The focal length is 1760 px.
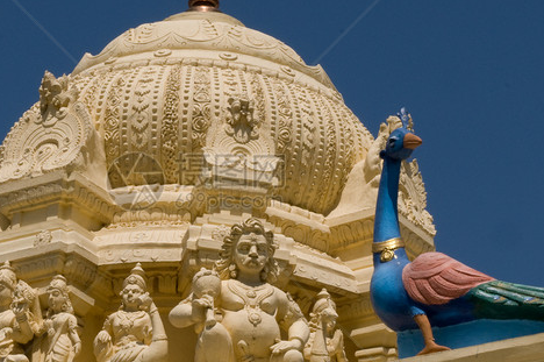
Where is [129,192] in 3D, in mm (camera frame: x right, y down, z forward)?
(-1968, 161, 24219)

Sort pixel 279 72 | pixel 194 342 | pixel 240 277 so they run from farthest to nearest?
pixel 279 72 > pixel 194 342 > pixel 240 277

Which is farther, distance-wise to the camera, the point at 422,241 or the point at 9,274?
the point at 422,241

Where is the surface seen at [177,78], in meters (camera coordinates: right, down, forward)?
(-1.35, -1.46, 24.95)

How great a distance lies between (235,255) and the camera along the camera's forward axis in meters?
18.5

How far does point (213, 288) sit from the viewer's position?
58.5 ft

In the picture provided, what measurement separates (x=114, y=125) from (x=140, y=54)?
1.80 metres

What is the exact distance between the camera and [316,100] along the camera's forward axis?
25678mm

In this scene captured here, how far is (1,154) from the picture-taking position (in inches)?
965

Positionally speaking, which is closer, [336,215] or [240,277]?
[240,277]

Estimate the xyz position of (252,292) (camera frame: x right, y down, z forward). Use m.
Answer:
(-0.20, 1.16, 18.21)

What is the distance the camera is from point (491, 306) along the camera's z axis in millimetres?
15919

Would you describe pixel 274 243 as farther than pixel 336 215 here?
No

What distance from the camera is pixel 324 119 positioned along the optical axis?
25354 millimetres

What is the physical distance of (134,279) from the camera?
755 inches

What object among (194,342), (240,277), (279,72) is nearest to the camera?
(240,277)

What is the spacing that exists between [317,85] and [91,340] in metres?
6.21

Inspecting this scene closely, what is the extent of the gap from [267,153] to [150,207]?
1.82 metres

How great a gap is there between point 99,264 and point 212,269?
9.35 ft

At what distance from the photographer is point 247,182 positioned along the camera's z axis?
2263cm

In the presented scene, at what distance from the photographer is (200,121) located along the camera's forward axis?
24.4 meters

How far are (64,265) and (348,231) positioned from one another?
4.42 metres

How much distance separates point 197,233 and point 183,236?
1158 millimetres
